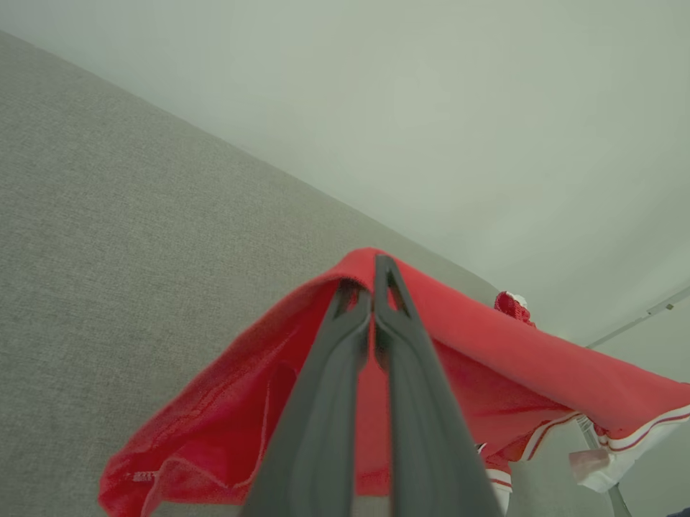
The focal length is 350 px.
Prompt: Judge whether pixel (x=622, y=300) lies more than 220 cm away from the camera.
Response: No

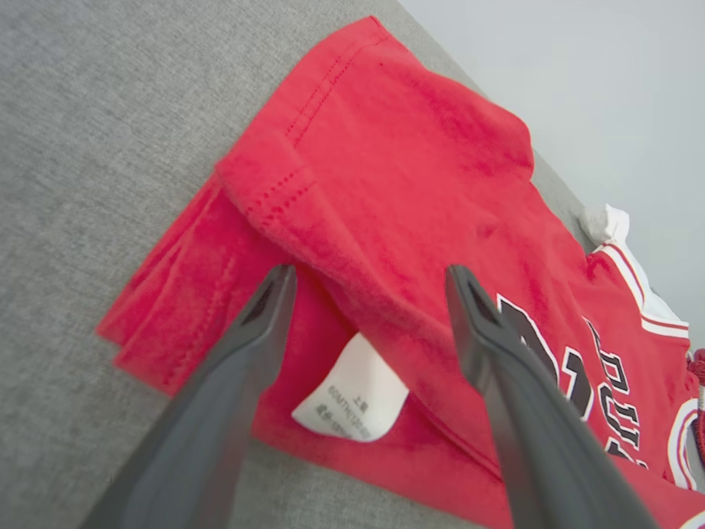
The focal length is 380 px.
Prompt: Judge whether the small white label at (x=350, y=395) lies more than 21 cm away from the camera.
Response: No

